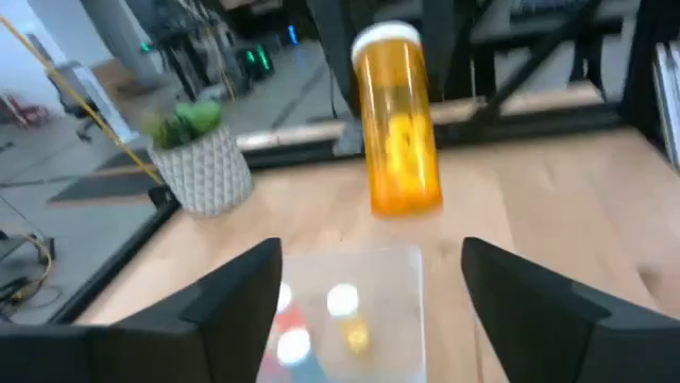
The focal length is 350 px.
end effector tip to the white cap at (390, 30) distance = 0.074 m
